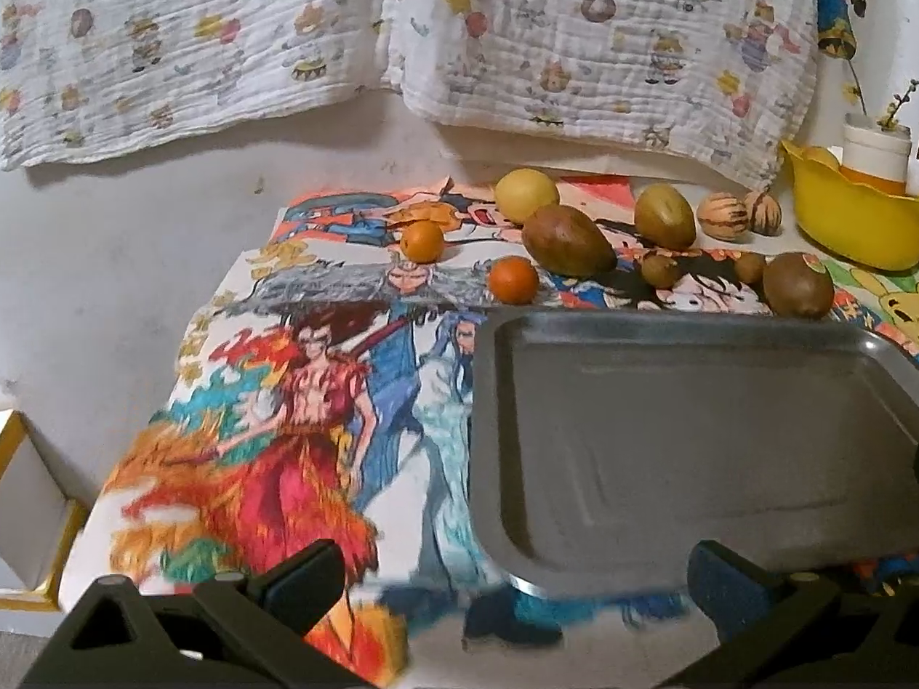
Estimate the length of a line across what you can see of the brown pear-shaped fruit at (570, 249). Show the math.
Actual size ≈ 6.6 cm
Edge pixels: (537, 209), (592, 276)
Size in pixels = √((592 - 537)² + (276 - 209)²) = 87 px
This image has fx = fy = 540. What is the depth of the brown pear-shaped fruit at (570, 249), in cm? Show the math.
Depth = focal length · actual size / size in pixels = 540 · 6.6 / 87 = 41.0 cm
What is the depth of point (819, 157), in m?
0.49
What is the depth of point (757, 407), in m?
0.29
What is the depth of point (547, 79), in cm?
46.4
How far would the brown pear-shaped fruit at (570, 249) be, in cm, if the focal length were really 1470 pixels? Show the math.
Depth = focal length · actual size / size in pixels = 1470 · 6.6 / 87 = 111.5 cm
